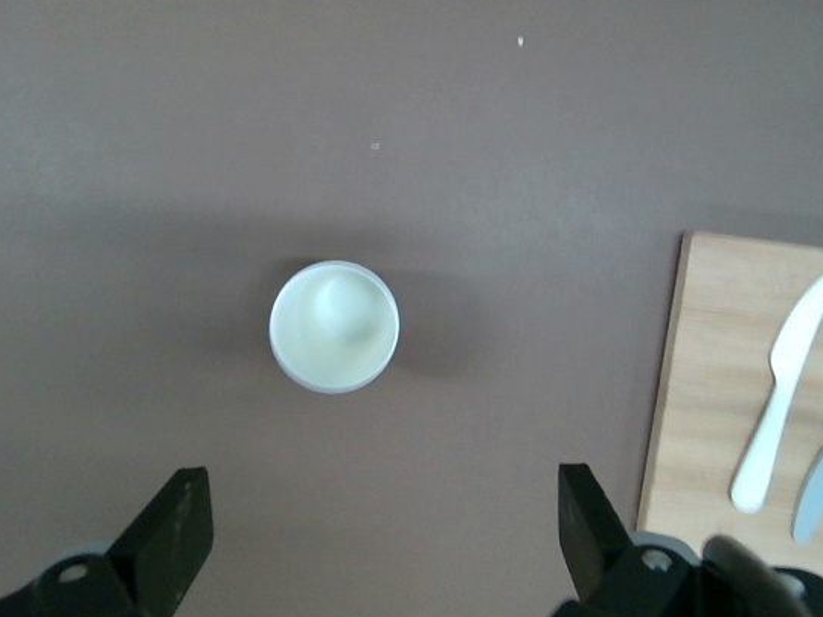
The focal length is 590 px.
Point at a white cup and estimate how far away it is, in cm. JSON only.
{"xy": [336, 311], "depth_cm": 38.4}
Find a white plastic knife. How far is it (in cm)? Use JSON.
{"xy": [790, 349], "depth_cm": 40.6}
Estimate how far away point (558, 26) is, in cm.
41.4
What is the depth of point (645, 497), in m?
0.423
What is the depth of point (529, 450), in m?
0.429
